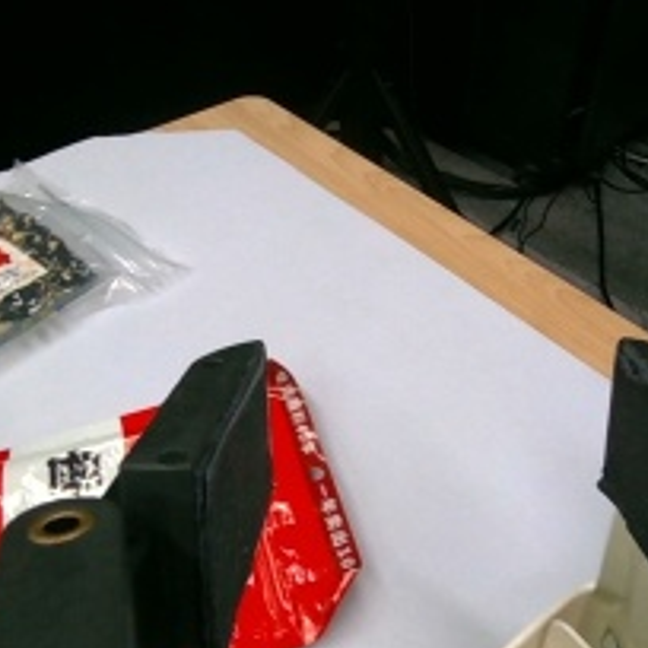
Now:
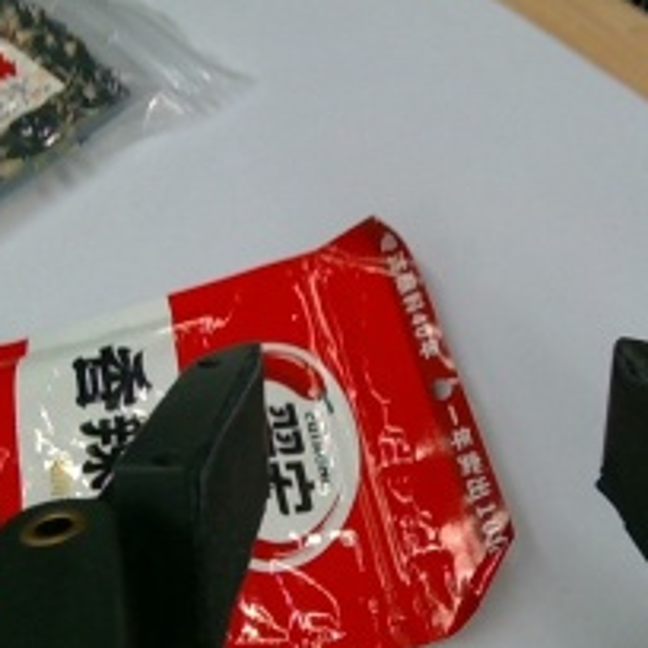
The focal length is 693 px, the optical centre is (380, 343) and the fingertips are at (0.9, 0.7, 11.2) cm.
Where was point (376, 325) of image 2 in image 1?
[271, 433]
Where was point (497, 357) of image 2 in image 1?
[358, 455]
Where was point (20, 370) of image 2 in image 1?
[6, 467]
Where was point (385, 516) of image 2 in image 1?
[273, 563]
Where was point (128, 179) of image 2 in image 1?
[92, 338]
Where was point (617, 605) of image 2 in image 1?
[439, 617]
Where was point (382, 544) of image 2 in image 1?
[270, 583]
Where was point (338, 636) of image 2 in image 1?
out of view
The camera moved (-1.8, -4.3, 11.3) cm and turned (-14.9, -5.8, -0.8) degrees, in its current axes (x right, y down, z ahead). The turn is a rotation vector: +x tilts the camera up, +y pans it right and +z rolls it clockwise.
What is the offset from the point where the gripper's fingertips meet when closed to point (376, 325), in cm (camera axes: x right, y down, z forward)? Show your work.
Match in image 1: (271, 433)
Lens distortion: small
Without the rotation = (271, 433) rotated by (14.9, 5.8, 0.8) degrees = (342, 251)
Parallax in y = 251 - 325 = -74 px
Pixels from centre = 251 - 343 = -92 px
Depth = (focal length × move down - pixels from centre × move ahead) / parallax = (693 × (-4.3) - (-92) × 11.3) / (-74) = (-2979.9 - (-1039.6)) / (-74) = -1940.3 / (-74) = 26.2 cm
Right of the camera = (x - centre x) × depth / focal length = (376 - 380) × 26.2 / 693 = -0.2 cm
Down from the camera = (y - centre y) × depth / focal length = (325 - 343) × 26.2 / 693 = -0.7 cm
Offset = (right, down, depth) - fingertips = (-0.2, -0.7, 26.2) - (0.9, 0.7, 11.2) = (-1.1, -1.4, 15.0) cm
Between the fingers? no
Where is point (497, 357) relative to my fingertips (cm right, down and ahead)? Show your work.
Match in image 1: (358, 455)
Lens distortion: small
Without the rotation = (358, 455) rotated by (14.9, 5.8, 0.8) degrees = (428, 274)
Parallax in y = 274 - 357 = -83 px
Pixels from centre = 274 - 343 = -69 px
Depth = (focal length × move down - pixels from centre × move ahead) / parallax = (693 × (-4.3) - (-69) × 11.3) / (-83) = (-2979.9 - (-779.7)) / (-83) = -2200.2 / (-83) = 26.5 cm
Right of the camera = (x - centre x) × depth / focal length = (497 - 380) × 26.5 / 693 = 4.5 cm
Down from the camera = (y - centre y) × depth / focal length = (357 - 343) × 26.5 / 693 = 0.5 cm
Offset = (right, down, depth) - fingertips = (4.5, 0.5, 26.5) - (0.9, 0.7, 11.2) = (3.6, -0.2, 15.3) cm
Between the fingers? no
